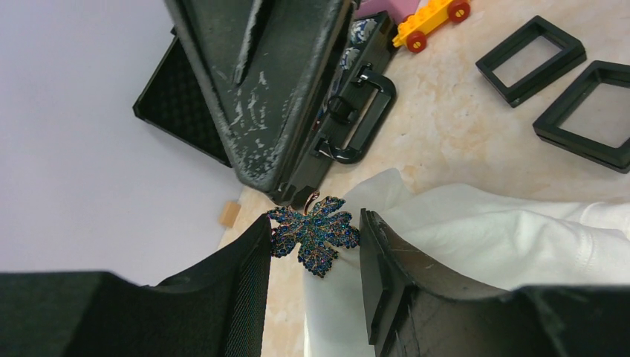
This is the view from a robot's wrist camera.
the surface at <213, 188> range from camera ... 67.5 cm
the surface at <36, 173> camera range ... 50.0 cm
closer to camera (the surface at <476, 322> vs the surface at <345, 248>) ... the surface at <476, 322>
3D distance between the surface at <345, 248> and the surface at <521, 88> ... 26.6 cm
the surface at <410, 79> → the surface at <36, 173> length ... 59.1 cm
